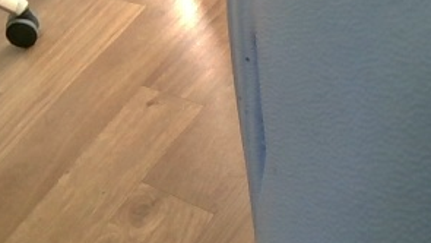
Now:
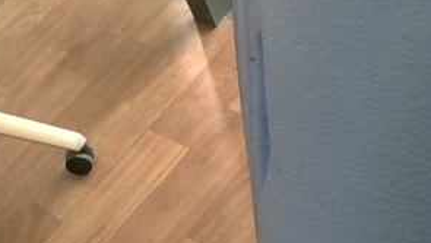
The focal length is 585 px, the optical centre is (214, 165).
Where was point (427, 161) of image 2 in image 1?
moved
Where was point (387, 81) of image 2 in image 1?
moved
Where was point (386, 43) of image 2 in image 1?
moved
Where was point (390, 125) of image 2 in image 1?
moved
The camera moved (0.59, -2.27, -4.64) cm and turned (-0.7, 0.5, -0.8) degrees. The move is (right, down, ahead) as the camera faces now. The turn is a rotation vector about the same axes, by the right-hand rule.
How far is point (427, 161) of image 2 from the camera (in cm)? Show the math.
In image 1: it moved, so can't triangulate
Estimated depth ~ 7.1 cm
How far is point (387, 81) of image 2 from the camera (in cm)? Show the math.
In image 1: it moved, so can't triangulate
Estimated depth ~ 7.4 cm
